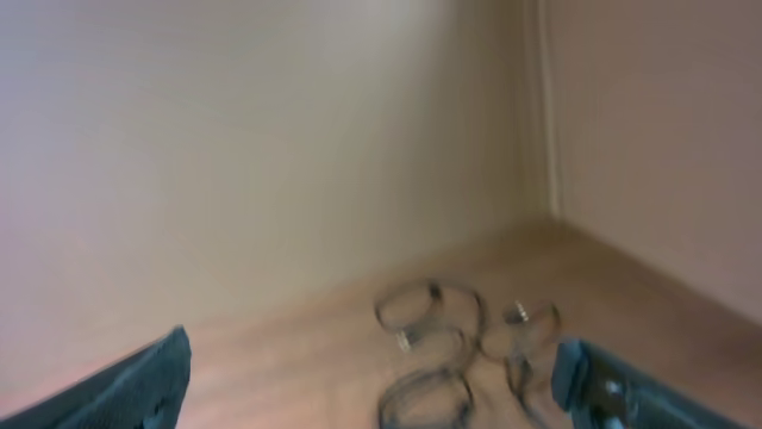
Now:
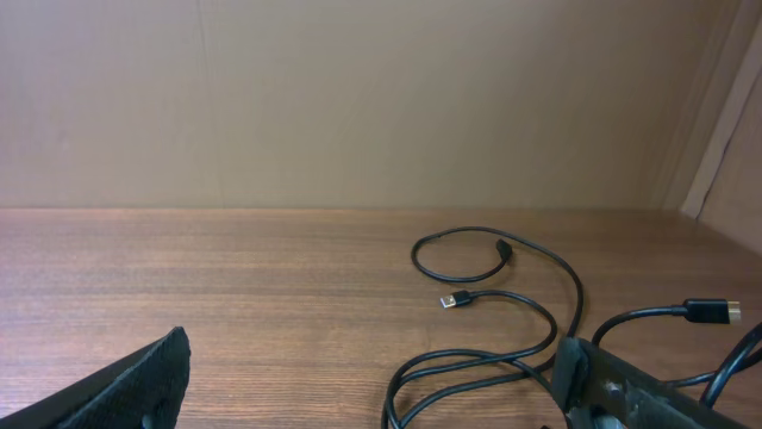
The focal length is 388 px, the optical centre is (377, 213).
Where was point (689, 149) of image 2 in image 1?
[540, 175]
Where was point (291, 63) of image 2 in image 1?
[255, 212]
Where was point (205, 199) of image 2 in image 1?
[220, 319]
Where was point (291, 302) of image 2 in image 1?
[308, 377]
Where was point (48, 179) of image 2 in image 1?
[101, 344]
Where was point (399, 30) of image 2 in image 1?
[321, 169]
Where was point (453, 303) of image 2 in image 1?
[406, 343]
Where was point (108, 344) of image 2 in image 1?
out of view
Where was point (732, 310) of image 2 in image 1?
[522, 315]
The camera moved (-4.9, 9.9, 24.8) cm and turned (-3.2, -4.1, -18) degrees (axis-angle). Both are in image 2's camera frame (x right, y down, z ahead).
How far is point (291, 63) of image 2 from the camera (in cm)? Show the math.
In image 1: (255, 212)
Lens distortion: small
Without the rotation = (255, 212) rotated by (3.2, 4.1, 18) degrees = (293, 158)
Parallax in y = 158 − 63 = 95 px
Pixels from centre = 158 − 213 = -55 px
Depth = (focal length × move down − pixels from centre × move ahead) ÷ parallax = (388 × 9.9 − (-55) × 24.8) ÷ 95 = (3841.2 − (-1364)) ÷ 95 = 5205.2 ÷ 95 = 54.8 cm
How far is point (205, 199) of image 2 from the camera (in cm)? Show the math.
In image 1: (220, 319)
Lens distortion: small
Without the rotation = (220, 319) rotated by (3.2, 4.1, 18) degrees = (232, 247)
Parallax in y = 247 − 199 = 48 px
Pixels from centre = 247 − 213 = 34 px
Depth = (focal length × move down − pixels from centre × move ahead) ÷ parallax = (388 × 9.9 − 34 × 24.8) ÷ 48 = (3841.2 − 843.2) ÷ 48 = 2998 ÷ 48 = 62.5 cm
